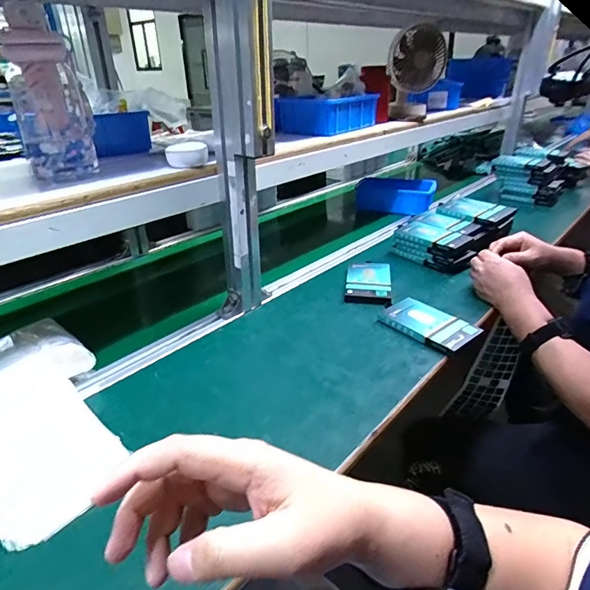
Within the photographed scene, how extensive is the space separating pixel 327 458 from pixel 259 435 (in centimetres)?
7.9

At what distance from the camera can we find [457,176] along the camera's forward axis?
4.988 ft

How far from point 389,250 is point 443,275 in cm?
12.0

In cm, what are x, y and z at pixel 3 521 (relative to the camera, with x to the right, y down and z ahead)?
(-25.7, 20.0, 38.3)

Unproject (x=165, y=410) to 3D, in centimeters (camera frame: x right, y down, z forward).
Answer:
(-15.4, 13.8, 51.9)

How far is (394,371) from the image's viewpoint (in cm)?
58.6

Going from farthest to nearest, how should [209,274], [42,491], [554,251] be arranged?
1. [209,274]
2. [554,251]
3. [42,491]

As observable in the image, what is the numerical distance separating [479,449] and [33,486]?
2.604 ft

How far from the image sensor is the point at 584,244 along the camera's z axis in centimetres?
200.0

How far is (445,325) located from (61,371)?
53.1 cm

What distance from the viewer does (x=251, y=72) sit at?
518 millimetres

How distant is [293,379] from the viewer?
580 millimetres

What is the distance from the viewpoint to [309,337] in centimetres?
66.7

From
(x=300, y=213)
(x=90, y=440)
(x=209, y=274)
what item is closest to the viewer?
(x=90, y=440)

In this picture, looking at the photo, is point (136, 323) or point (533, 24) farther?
point (533, 24)

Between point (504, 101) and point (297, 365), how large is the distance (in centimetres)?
113.1

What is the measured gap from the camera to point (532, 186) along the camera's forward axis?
1.154 metres

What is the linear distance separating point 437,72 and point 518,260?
0.521m

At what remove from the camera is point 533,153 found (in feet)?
3.833

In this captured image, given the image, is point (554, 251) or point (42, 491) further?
point (554, 251)

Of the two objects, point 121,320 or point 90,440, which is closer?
point 90,440

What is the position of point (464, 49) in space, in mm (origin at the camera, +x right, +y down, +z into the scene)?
(934, -1356, 2396)

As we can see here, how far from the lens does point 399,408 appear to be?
509 mm
